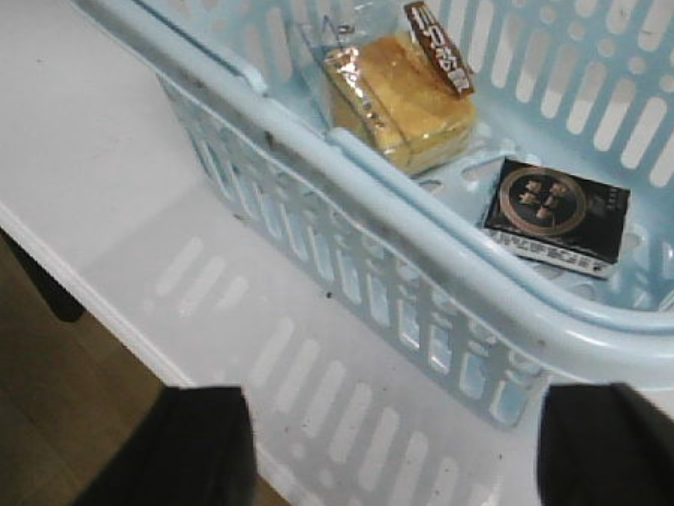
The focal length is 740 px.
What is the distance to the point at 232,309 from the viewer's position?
415 mm

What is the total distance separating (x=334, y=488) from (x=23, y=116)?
31.5 cm

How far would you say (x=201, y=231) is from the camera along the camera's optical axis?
0.443 meters

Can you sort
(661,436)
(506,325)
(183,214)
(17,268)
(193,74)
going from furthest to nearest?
(17,268)
(183,214)
(193,74)
(506,325)
(661,436)

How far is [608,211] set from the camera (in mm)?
400

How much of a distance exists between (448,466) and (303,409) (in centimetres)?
7.9

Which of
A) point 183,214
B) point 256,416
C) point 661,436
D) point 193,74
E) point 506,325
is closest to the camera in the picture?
point 661,436

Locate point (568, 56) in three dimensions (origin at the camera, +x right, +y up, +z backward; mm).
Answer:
(129, 110, -404)

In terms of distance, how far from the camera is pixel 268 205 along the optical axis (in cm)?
37.7

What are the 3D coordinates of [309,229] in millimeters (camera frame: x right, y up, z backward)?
(-13, 11, -352)

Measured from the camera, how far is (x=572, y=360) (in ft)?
0.664

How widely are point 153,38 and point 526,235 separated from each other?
0.730 feet

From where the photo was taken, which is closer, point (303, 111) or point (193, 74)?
point (193, 74)

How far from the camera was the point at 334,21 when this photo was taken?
46.8 centimetres

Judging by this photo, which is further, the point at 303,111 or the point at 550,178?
the point at 303,111

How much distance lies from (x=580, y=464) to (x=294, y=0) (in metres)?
0.386

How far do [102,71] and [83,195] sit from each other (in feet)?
0.342

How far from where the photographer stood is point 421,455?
369 mm

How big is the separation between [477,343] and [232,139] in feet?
0.464

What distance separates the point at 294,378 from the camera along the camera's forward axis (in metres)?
0.393

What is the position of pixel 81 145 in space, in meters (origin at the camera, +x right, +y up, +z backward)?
(-0.161, 0.068, -0.478)

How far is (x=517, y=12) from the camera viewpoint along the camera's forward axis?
41.1 cm

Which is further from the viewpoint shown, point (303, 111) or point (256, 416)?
point (303, 111)
